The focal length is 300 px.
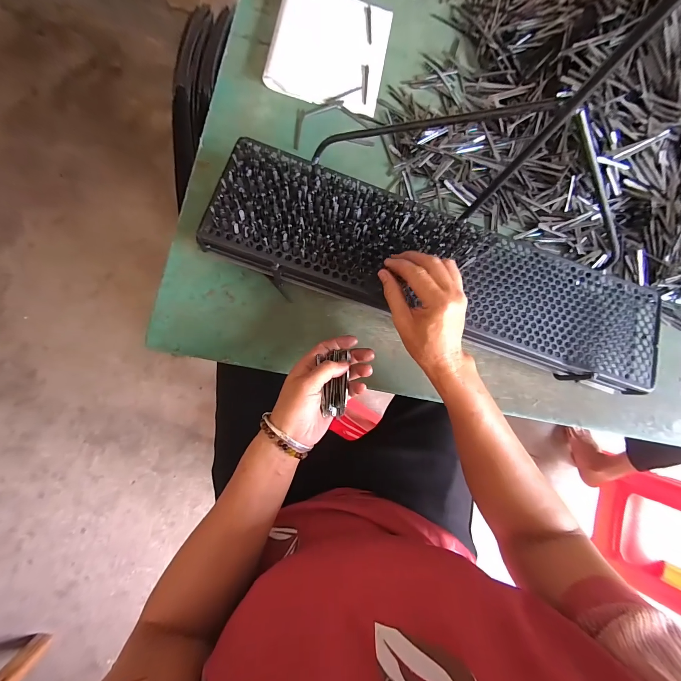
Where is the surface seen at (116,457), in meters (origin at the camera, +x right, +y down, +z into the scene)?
(-0.692, 0.361, 0.916)

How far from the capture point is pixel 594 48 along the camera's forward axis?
444 millimetres

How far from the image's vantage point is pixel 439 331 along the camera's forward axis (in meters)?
0.288

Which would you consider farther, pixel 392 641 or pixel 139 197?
pixel 139 197

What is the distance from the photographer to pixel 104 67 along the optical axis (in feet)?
3.386

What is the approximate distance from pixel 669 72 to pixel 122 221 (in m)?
1.366

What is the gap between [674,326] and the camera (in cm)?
49.5

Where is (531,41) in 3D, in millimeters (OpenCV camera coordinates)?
(309, -484, 481)

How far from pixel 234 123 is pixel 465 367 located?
0.469 m

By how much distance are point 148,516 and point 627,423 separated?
1212mm

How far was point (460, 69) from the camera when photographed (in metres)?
0.494

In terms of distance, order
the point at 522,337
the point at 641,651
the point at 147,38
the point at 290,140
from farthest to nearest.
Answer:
the point at 147,38
the point at 290,140
the point at 522,337
the point at 641,651

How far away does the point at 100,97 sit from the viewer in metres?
1.149

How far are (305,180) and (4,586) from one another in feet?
4.615

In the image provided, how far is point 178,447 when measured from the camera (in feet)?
3.118

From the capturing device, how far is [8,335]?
88.0 cm

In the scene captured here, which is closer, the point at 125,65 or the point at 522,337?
the point at 522,337

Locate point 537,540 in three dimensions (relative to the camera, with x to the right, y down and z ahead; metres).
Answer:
(0.199, 0.201, 0.299)

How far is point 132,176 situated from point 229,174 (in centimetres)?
95.8

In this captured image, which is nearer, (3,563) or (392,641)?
(392,641)

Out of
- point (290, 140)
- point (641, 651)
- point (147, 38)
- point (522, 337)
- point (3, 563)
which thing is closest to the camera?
point (641, 651)

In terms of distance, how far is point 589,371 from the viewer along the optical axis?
0.389 m

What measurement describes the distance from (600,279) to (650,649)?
15.51 inches
